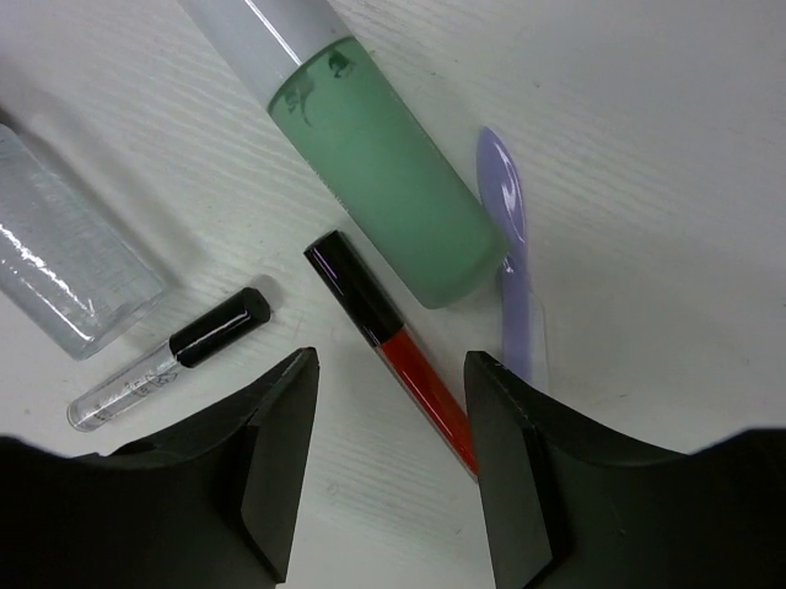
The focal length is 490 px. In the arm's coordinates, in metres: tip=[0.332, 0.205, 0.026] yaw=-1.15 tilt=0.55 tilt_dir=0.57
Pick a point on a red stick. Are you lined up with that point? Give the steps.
Red stick: at (405, 374)
Going straight down, the gripper lands at: (391, 349)
Error right in the image ~ 0.005 m
Error up in the image ~ -0.010 m
Image right, in the arm's axes = (cos(yaw), sin(yaw)) = (cos(-1.15), sin(-1.15)) = (0.408, -0.913)
Image up, in the arm's axes = (-sin(yaw), cos(yaw)) = (0.913, 0.408)
Move = error right * image right + error up * image up = 0.005 * (0.408, -0.913) + (-0.010) * (0.913, 0.408) = (-0.007, -0.009) m
Target = tip + move = (0.332, 0.205) + (-0.007, -0.009) = (0.325, 0.196) m
Length of the move = sqrt((-0.007)**2 + (-0.009)**2) = 0.011 m
Lined up (within 0.02 m)? 0.011 < 0.02, so yes
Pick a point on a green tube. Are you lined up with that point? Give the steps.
Green tube: at (381, 204)
Going straight down, the gripper lands at: (391, 349)
Error right in the image ~ 0.000 m
Error up in the image ~ 0.048 m
Image right, in the arm's axes = (cos(yaw), sin(yaw)) = (cos(-1.15), sin(-1.15)) = (0.408, -0.913)
Image up, in the arm's axes = (-sin(yaw), cos(yaw)) = (0.913, 0.408)
Move = error right * image right + error up * image up = 0.000 * (0.408, -0.913) + 0.048 * (0.913, 0.408) = (0.044, 0.020) m
Target = tip + move = (0.332, 0.205) + (0.044, 0.020) = (0.376, 0.225) m
Length of the move = sqrt(0.044**2 + 0.020**2) = 0.048 m
Lined up (within 0.02 m)? 0.048 >= 0.02, so no
